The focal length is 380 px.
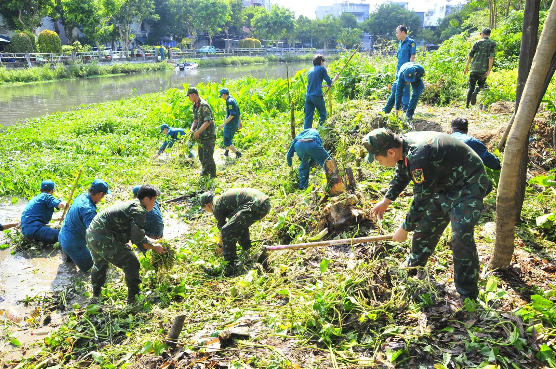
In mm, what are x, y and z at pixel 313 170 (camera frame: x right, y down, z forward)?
(688, -269, 7297)

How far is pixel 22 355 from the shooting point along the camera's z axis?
147 inches

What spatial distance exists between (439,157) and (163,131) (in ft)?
24.9

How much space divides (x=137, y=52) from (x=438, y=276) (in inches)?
1672

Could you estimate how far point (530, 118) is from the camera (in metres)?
3.18

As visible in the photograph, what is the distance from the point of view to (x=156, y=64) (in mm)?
37844

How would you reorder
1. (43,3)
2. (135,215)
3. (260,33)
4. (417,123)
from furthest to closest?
(260,33), (43,3), (417,123), (135,215)

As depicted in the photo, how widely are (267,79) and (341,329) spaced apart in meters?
18.2

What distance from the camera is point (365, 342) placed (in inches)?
122

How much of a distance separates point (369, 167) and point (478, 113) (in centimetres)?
352

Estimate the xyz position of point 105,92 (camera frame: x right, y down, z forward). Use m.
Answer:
(-10.99, -5.90, 23.97)

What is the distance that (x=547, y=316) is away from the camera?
9.45ft

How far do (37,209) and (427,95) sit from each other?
9.42 m

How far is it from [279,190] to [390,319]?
4026 millimetres

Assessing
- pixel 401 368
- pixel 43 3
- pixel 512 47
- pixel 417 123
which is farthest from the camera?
pixel 43 3

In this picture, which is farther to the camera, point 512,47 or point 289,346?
point 512,47

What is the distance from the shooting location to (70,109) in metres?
17.3

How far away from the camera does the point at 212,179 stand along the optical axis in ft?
26.7

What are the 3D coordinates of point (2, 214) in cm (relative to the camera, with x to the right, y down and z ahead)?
(-522, 57, 711)

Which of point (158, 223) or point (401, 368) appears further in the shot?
point (158, 223)

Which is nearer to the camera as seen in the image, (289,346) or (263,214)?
(289,346)

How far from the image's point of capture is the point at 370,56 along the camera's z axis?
48.8ft

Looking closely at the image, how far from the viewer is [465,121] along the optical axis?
4.50 m
